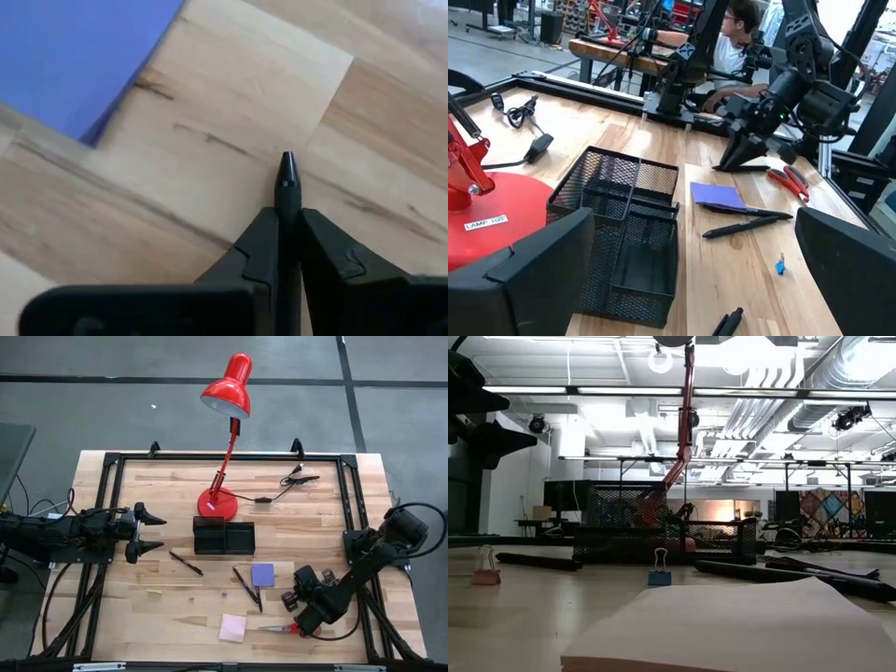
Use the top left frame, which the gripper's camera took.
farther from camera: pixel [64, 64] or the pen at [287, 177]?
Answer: Looks like pixel [64, 64].
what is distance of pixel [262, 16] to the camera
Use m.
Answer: Somewhere near 0.121 metres.
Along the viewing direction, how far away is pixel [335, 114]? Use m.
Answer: That's 0.113 metres.
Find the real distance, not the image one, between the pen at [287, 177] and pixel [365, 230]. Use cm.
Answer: About 3.5 centimetres.
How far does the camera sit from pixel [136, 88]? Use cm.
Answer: It's about 12.3 centimetres away.
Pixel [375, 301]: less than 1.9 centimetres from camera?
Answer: No
